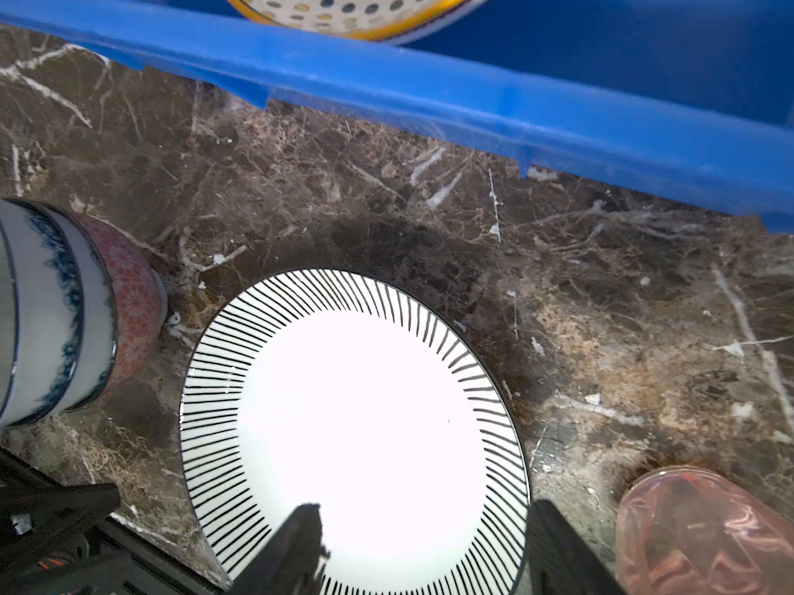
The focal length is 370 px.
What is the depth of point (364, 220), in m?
0.21
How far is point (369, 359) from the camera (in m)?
0.21
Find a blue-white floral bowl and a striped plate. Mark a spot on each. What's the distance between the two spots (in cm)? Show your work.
Blue-white floral bowl: at (4, 292), depth ≈ 16.2 cm
Striped plate: at (342, 407), depth ≈ 22.1 cm
Difference in the image plane ≈ 14.8 cm
Depth difference = 22.1 - 16.2 = 5.9 cm
Distance = sqrt(difference in the image plane^2 + depth difference^2) = sqrt(14.8^2 + 5.9^2) = 15.9 cm
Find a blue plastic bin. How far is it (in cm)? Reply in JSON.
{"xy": [768, 99], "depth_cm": 14.6}
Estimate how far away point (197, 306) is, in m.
0.26
